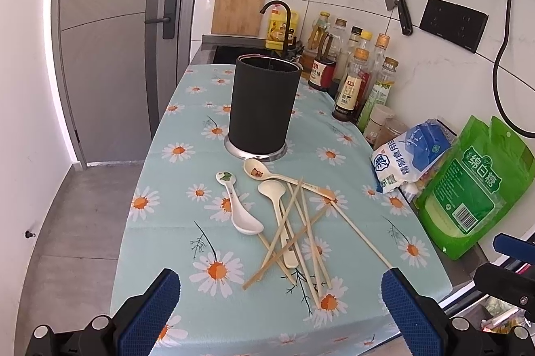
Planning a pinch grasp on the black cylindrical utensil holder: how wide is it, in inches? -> 3.9
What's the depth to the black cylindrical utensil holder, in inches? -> 13.3
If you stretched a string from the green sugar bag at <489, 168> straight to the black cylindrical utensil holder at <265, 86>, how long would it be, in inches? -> 14.4
